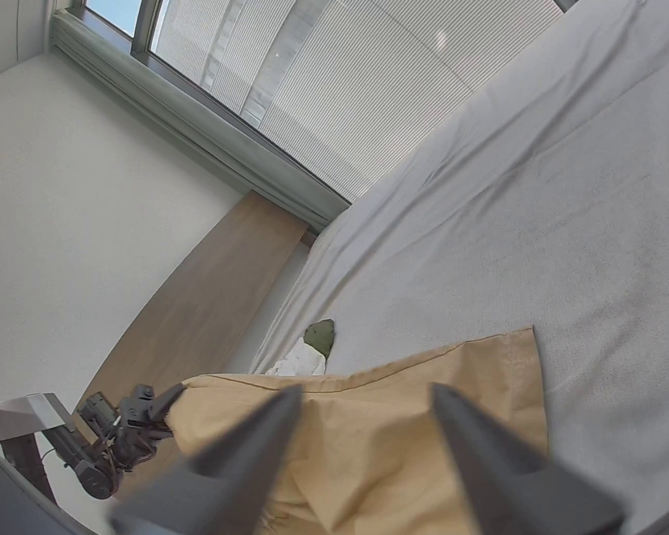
Q1. In this picture, how far from the camera is point column 235, row 225? Tell me briefly.
A1. Approximately 1.320m.

Q2. Measure point column 184, row 82 to point column 410, row 230, straight line. Tell me briefly.
A2. They're about 1.570m apart.

Q3. Distance of point column 204, row 321 from camera < 0.6m? True or false?
A3. false

Q4. Ranking point column 496, row 254 and point column 139, row 108 by distance from the camera, which comes out farther? Tell me briefly.
A4. Point column 139, row 108 is the farther one.

